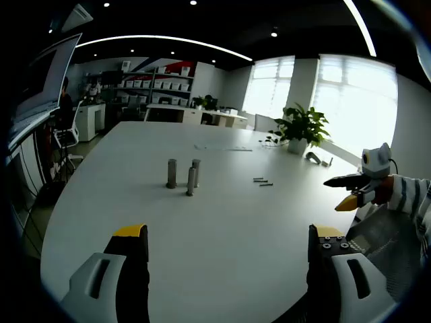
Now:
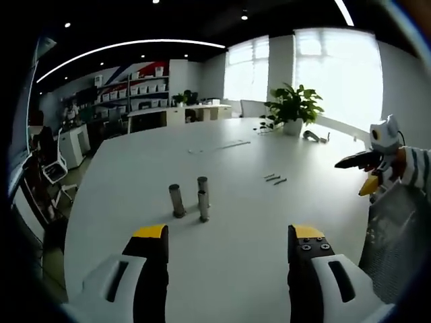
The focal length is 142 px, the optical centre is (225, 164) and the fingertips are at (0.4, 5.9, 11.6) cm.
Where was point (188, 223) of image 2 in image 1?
[175, 193]
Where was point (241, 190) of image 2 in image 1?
[229, 183]
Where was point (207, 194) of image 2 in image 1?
[198, 174]
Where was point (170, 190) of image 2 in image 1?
[169, 164]
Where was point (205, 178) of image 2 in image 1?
[198, 161]
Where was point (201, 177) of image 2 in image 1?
[195, 160]
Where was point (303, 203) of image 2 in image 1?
[283, 207]
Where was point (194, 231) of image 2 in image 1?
[179, 201]
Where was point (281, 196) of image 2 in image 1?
[263, 197]
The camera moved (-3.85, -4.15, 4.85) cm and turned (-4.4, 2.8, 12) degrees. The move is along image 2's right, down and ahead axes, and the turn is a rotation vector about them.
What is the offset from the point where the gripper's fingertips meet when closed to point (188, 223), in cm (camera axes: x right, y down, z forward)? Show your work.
Match in image 1: (175, 193)
Lens distortion: small
Corrected for the turn = (175, 193) rotated by (4.4, -2.8, -12) degrees = (174, 193)
Parallax in y = 193 - 223 = -30 px
Pixels from centre = 193 - 164 = 29 px
Depth = (focal length · move down - pixels from centre · move ahead) / parallax = (142 · (-4.15) - 29 · 4.85) / (-30) = (-589.3 - 140.65) / (-30) = -729.95 / (-30) = 24.3 cm
Right of the camera ≈ -6.9 cm
Down from the camera ≈ 11.0 cm
From the fingertips = (right, down, depth) - fingertips = (-6.9, 11.0, 24.3) - (0.4, 5.9, 11.6) = (-7.3, 5.1, 12.7) cm
Would the fingertips close on that exact spot? no
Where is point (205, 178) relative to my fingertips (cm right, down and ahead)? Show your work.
Match in image 1: (198, 161)
Lens distortion: small
Corrected for the turn = (198, 161) rotated by (4.4, -2.8, -12) degrees = (190, 157)
Parallax in y = 157 - 178 = -21 px
Pixels from centre = 157 - 164 = -7 px
Depth = (focal length · move down - pixels from centre · move ahead) / parallax = (142 · (-4.15) - (-7) · 4.85) / (-21) = (-589.3 - (-33.95)) / (-21) = -555.35 / (-21) = 26.4 cm
Right of the camera ≈ -3.6 cm
Down from the camera ≈ 2.7 cm
From the fingertips = (right, down, depth) - fingertips = (-3.6, 2.7, 26.4) - (0.4, 5.9, 11.6) = (-4.0, -3.2, 14.8) cm
Would the fingertips close on that exact spot? no
